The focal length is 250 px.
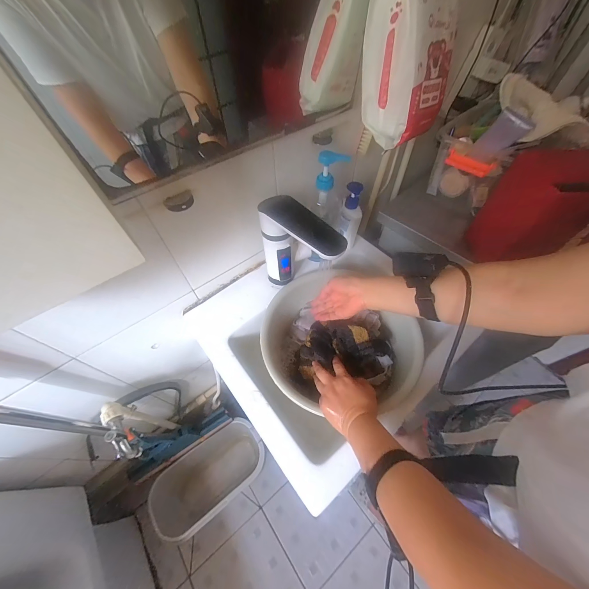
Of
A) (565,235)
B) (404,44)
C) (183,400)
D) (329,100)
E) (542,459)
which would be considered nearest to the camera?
(542,459)

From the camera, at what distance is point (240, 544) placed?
93.0cm

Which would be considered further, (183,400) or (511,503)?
(183,400)

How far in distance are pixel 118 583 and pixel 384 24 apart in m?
1.551

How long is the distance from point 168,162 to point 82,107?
0.835 ft

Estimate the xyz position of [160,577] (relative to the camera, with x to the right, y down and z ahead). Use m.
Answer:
(-0.473, 1.000, 0.895)

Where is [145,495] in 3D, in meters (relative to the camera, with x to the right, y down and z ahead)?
(-0.594, 0.801, 1.009)

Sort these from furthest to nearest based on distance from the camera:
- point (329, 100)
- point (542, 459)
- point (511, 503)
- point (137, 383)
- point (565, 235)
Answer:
1. point (137, 383)
2. point (329, 100)
3. point (565, 235)
4. point (511, 503)
5. point (542, 459)

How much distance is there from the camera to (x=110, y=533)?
87.9 centimetres

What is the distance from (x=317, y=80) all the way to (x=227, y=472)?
1373 mm

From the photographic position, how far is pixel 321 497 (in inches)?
15.69

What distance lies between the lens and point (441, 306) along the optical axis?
0.356 m

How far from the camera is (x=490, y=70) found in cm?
66.2

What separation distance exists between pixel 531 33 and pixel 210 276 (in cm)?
101.0

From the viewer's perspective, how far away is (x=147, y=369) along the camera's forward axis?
0.661m

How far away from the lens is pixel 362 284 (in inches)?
17.91

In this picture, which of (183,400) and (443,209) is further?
(183,400)

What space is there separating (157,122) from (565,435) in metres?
1.057

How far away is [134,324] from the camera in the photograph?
537 millimetres

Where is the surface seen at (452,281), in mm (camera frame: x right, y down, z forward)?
(212, -18, 339)

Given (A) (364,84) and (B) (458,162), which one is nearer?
(A) (364,84)

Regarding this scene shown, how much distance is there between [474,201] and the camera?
62.1cm

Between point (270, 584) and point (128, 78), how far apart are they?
5.320ft
